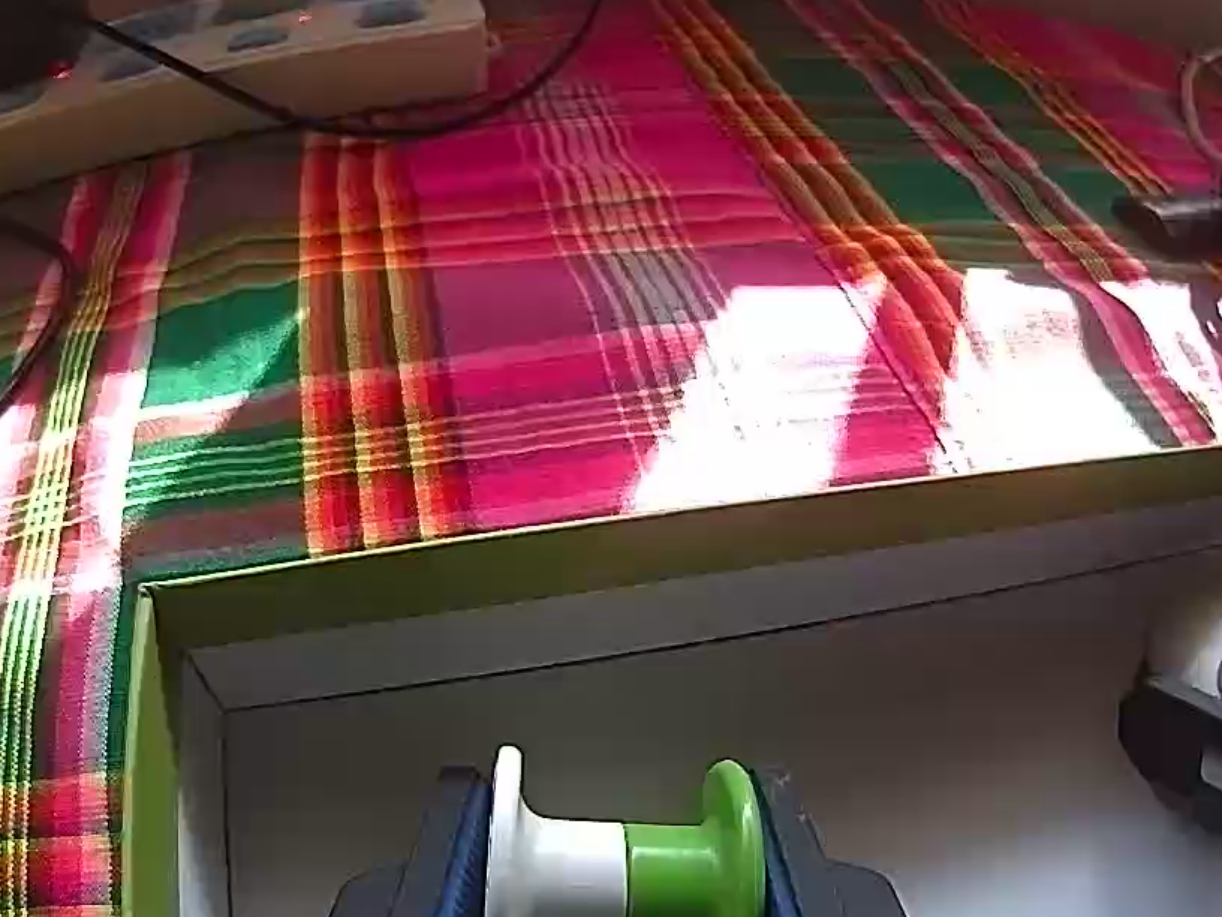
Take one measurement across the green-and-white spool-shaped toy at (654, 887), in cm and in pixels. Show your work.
Actual span ≈ 3.0 cm
Endpoints: (487, 875), (764, 895)
Span in pixels = √((764 - 487)² + (895 - 875)²) = 278 px
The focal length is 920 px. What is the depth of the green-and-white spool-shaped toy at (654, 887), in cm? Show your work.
Depth = focal length × actual span / span in pixels = 920 × 3.0 / 278 = 9.9 cm
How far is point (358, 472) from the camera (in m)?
0.167
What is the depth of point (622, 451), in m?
0.174
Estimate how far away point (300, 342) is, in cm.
18.6
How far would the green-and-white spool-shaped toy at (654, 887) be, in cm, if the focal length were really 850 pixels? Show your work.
Depth = focal length × actual span / span in pixels = 850 × 3.0 / 278 = 9.2 cm
